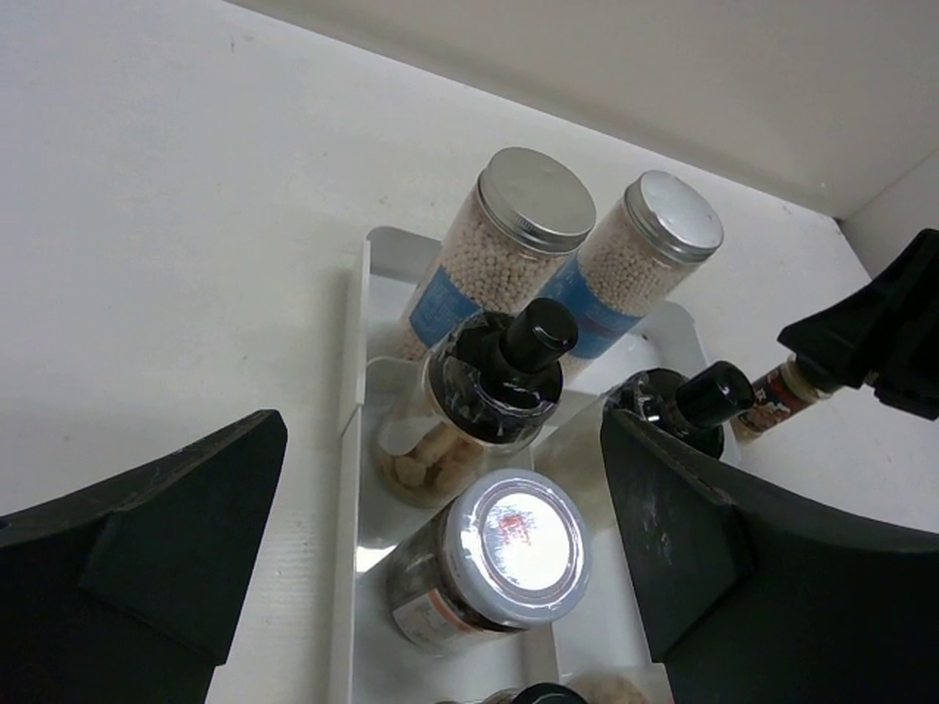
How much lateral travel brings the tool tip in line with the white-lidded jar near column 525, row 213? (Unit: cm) 3.4 centimetres to the right
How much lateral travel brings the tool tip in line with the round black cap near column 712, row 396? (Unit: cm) 11.6 centimetres to the right
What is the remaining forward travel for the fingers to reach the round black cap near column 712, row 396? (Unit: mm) 65 millimetres
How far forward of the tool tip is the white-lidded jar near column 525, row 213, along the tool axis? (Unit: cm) 12.7 centimetres
